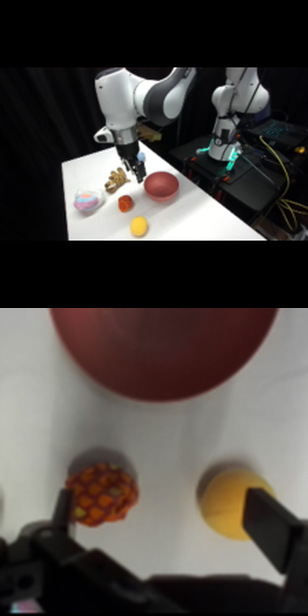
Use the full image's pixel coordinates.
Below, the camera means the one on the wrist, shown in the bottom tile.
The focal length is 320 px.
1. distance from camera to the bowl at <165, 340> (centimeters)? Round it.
About 30 cm.
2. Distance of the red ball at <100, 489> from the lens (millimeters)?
About 285 mm.
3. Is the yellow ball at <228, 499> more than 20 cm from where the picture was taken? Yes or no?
Yes.
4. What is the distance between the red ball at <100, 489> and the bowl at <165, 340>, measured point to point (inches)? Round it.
About 6 in.
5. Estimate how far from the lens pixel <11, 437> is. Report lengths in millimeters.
About 304 mm.
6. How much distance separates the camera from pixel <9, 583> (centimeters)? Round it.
About 10 cm.
